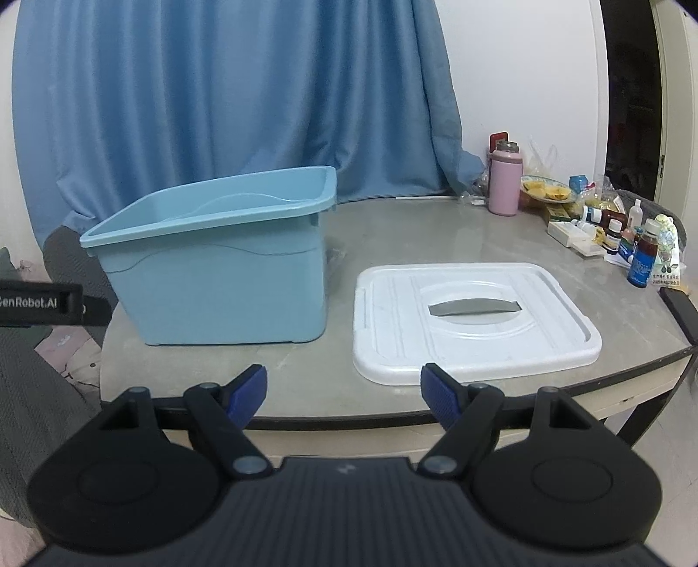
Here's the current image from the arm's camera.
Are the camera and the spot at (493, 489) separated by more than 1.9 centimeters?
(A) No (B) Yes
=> B
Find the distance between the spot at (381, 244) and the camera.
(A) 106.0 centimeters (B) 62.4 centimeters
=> B
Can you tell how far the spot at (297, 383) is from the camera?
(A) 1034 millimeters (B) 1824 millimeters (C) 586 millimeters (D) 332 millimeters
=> D
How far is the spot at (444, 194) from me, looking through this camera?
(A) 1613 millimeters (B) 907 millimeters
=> B
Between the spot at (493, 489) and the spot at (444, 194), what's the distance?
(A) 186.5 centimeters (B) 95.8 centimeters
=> B
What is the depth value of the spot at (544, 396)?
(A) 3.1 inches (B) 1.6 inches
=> A
